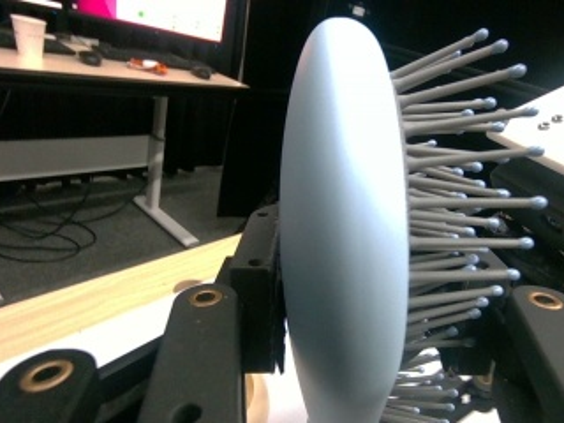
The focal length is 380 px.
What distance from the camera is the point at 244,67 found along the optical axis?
1.538m

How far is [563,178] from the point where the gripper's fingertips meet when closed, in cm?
8.4

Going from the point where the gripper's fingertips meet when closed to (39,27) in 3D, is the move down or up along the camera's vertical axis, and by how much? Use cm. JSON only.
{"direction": "up", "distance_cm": 49.5}

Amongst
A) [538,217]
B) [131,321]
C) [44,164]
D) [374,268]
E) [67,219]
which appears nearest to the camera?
[374,268]

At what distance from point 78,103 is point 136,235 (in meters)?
0.583

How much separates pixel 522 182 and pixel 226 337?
5.05 inches

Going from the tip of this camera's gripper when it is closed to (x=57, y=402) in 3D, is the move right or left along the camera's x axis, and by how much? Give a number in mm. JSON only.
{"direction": "left", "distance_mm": 50}

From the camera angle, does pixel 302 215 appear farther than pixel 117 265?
No

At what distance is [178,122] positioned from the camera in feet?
7.054

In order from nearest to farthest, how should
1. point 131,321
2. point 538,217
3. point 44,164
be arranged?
point 538,217
point 131,321
point 44,164

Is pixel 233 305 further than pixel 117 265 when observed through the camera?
No

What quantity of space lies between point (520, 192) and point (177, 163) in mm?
2264

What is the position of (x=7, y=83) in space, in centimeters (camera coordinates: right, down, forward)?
(-59.5, -27.9, 89.0)

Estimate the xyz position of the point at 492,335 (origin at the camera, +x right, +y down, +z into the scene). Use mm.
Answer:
(44, 26, 76)

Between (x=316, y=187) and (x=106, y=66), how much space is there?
134.7 cm

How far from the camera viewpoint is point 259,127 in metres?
1.629

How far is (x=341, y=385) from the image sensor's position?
0.066 meters

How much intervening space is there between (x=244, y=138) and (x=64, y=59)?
0.692 m

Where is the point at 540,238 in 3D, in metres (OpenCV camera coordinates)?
(0.110, 0.012, 0.153)

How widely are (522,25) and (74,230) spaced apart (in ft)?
5.907

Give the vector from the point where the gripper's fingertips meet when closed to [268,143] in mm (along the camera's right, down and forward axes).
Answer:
(-73, -300, 1551)

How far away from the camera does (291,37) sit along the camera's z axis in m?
1.523

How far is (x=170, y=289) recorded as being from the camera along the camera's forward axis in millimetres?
521

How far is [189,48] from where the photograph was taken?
5.614 ft

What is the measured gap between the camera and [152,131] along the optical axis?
1768 mm

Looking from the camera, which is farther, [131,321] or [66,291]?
[66,291]

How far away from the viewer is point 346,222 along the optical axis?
0.059 metres
